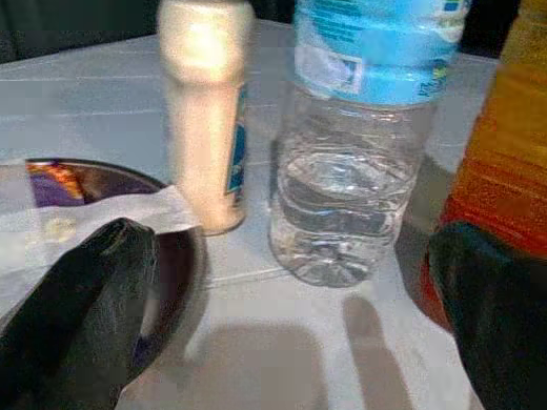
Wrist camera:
A string stretched from the spot at pixel 93,302 to the spot at pixel 525,99 would measure 139 mm.
From the lens, the spot at pixel 397,40 is about 136 mm away.
The front-to-back separation from the spot at pixel 525,99 back to the spot at pixel 288,323 is 47 mm.
The segment joining the spot at pixel 183,192 and the spot at pixel 288,323 has a length of 78 mm.
The spot at pixel 183,192 has a depth from the camera of 205 mm.
